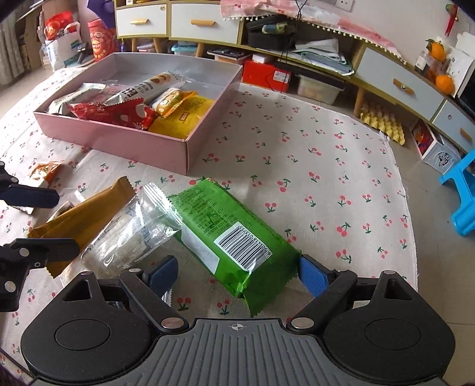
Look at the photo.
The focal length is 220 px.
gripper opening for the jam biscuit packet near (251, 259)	1.9 inches
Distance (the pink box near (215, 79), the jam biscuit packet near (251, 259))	11.4 inches
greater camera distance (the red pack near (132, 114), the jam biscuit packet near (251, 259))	The red pack
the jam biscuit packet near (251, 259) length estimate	3.8 inches
